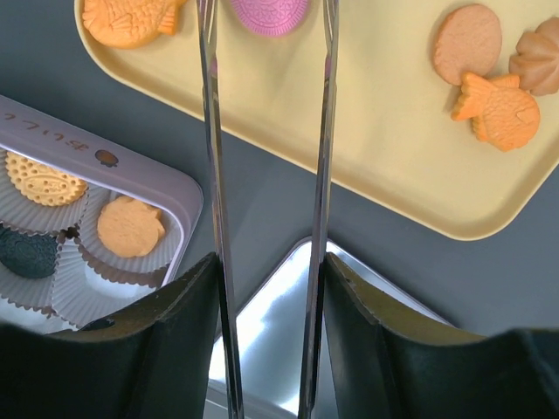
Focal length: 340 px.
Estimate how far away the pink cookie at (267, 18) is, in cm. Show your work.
Physical span ≈ 3.6 cm
Endpoints: (239, 18), (302, 18)
Span in the image = 302 - 239 = 63 px
Depth = focal length * physical span / span in the image = 340 * 3.6 / 63 = 19.4 cm
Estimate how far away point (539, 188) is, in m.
0.25
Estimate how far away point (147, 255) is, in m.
0.23
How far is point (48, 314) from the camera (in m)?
0.23
